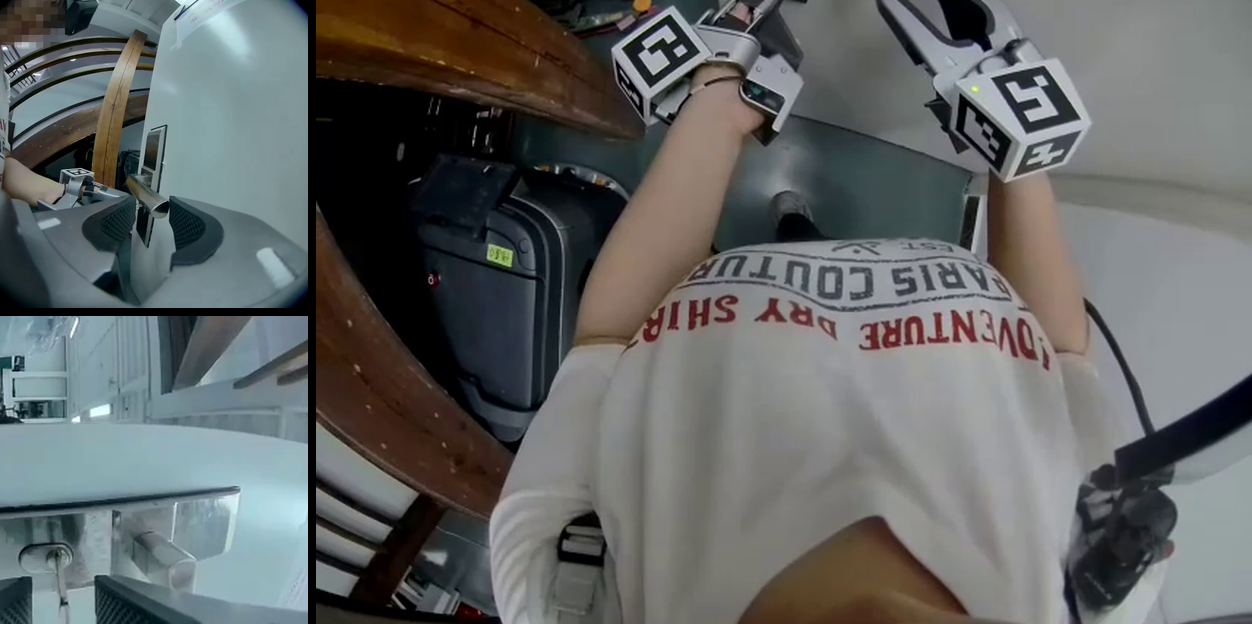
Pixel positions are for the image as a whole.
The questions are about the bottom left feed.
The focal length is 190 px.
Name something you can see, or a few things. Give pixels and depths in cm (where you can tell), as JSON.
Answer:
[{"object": "small metal key", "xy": [61, 591]}, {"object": "keyhole", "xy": [47, 556], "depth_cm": 11.3}]

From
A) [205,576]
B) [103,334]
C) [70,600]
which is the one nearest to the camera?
[70,600]

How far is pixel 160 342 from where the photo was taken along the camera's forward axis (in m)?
2.047

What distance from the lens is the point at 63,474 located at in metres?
0.125

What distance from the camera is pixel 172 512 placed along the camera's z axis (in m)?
0.171

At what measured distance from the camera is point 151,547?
0.142 m

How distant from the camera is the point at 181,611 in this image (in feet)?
0.237

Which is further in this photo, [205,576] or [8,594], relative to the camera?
[205,576]

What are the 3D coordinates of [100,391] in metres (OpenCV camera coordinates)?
(-0.970, -1.577, 3.666)

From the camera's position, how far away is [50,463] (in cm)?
11.9

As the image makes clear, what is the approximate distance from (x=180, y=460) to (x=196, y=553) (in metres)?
0.095

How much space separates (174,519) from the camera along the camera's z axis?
6.81 inches

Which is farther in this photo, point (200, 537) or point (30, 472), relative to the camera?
point (200, 537)

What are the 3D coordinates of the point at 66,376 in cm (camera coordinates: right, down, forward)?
(-238.3, -290.9, 515.7)

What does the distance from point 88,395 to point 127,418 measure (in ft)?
5.820

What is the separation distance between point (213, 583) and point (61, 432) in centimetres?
25.4

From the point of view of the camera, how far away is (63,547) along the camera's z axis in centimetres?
12.1

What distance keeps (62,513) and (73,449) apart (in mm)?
47
